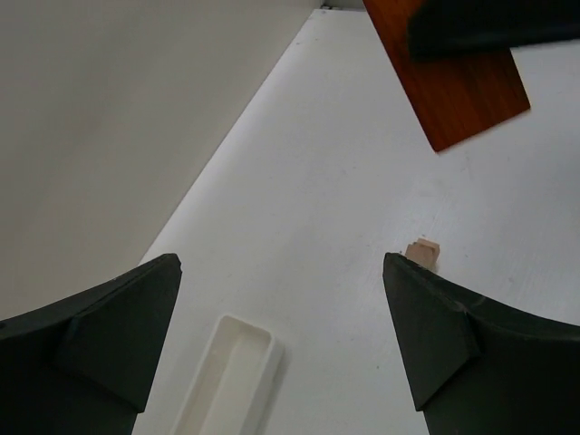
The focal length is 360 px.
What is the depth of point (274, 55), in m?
0.782
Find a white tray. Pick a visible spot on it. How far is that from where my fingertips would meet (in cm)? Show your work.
Where the fingertips would meet: at (278, 261), depth: about 14.9 cm
White tray: at (230, 389), depth: about 52.2 cm
Forward = object depth - fingertip depth = 52.2 - 14.9 = 37.3 cm
Right of the fingertips: about -8.6 cm
Down from the fingertips: about 23.1 cm
Straight-line distance = sqrt(forward^2 + right^2 + down^2) = sqrt(37.3^2 + (-8.6)^2 + 23.1^2) = 44.7 cm
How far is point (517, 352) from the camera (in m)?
0.059
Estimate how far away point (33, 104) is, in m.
0.464
